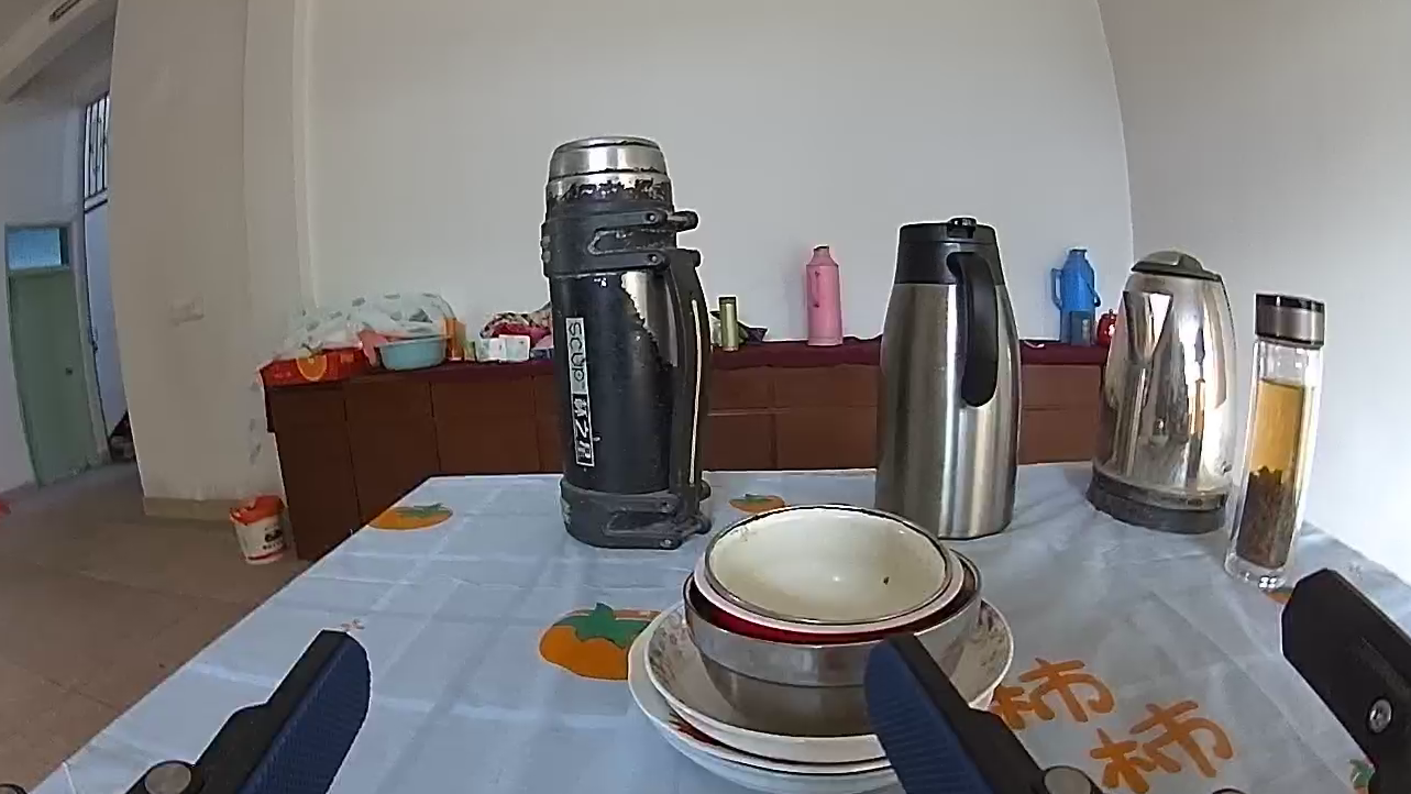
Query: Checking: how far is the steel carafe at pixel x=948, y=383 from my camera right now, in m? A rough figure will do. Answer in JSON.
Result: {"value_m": 0.49}
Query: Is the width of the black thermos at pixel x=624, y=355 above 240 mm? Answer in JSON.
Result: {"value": false}
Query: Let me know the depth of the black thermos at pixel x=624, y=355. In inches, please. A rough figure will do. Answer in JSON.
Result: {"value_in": 20}
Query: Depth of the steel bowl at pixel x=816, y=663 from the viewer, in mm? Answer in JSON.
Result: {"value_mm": 225}
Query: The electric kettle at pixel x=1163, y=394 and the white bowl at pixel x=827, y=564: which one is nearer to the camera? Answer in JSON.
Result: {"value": "white bowl"}
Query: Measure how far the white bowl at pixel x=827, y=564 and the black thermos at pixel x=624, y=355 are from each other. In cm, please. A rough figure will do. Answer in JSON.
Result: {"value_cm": 26}
